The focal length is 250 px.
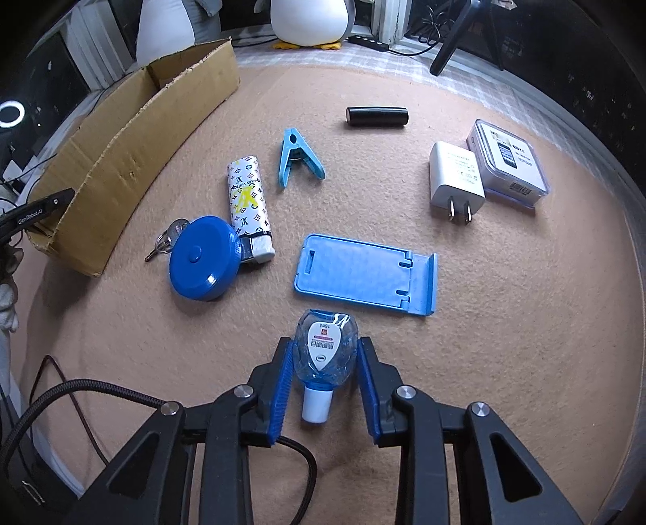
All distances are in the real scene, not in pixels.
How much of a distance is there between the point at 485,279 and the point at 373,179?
0.101 m

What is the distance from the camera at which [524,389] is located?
0.114m

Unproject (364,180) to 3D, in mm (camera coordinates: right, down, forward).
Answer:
(27, -68, 161)

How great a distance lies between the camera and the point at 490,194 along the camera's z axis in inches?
6.26

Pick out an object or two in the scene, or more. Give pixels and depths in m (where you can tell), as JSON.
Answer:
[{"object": "white charger plug", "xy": [456, 182], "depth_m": 0.134}, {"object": "blue round tape measure", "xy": [202, 258], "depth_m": 0.125}, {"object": "clear-cased box", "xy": [508, 161]}, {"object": "patterned lighter", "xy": [248, 201], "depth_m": 0.144}, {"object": "blue phone stand", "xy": [365, 279], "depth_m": 0.135}, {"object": "small clear sanitizer bottle", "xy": [324, 355]}]

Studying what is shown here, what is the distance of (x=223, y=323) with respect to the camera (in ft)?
0.434

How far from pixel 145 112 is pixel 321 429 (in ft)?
0.792

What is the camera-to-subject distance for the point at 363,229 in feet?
0.489

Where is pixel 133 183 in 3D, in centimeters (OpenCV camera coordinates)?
(-15.1, -7.6, 14.3)

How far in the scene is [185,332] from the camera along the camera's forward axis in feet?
0.428

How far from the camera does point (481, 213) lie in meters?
0.153

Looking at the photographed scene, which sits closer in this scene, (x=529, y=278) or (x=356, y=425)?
(x=356, y=425)

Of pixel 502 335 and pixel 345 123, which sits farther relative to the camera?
pixel 345 123

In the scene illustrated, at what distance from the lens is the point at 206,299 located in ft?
0.417

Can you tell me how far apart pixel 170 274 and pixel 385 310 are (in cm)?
12.7

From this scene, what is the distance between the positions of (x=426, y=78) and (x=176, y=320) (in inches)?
14.71

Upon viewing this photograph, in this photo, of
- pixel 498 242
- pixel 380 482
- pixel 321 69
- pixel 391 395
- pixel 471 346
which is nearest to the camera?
pixel 391 395

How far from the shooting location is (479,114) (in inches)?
7.74
